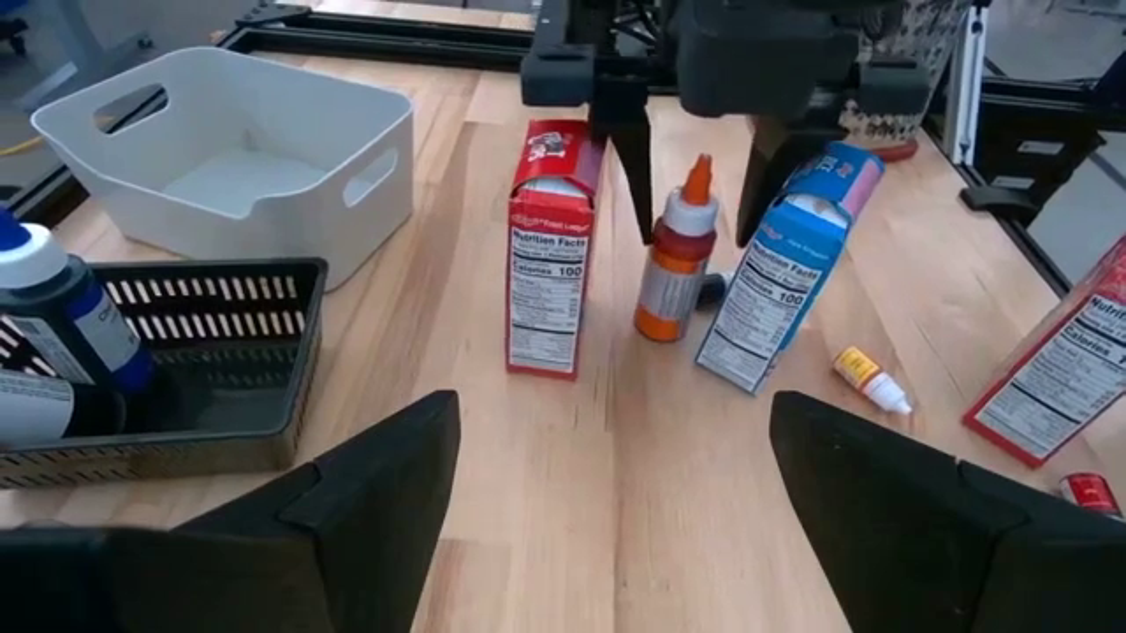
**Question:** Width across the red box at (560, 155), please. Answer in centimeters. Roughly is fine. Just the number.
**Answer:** 4

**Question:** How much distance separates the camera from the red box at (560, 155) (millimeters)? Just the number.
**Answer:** 258

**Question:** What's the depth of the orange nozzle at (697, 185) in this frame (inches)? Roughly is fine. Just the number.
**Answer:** 11

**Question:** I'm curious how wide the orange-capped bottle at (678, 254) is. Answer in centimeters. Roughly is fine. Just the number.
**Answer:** 3

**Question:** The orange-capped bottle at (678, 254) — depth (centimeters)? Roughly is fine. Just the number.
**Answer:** 31

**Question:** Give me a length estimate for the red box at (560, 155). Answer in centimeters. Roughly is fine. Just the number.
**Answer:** 14

